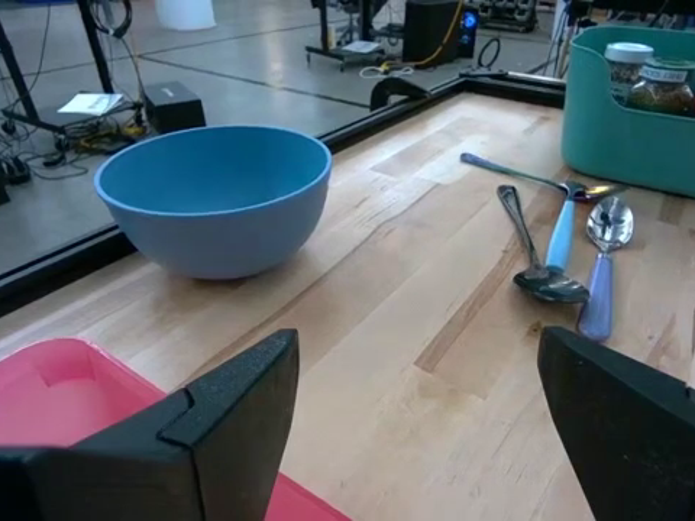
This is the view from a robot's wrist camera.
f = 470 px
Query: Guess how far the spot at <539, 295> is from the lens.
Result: 28.8 centimeters
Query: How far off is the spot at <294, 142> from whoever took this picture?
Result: 36.1 centimeters
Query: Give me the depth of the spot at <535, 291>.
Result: 29.1 centimeters
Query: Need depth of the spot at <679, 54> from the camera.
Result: 48.8 centimeters
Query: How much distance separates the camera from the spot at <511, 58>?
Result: 474.1 centimeters
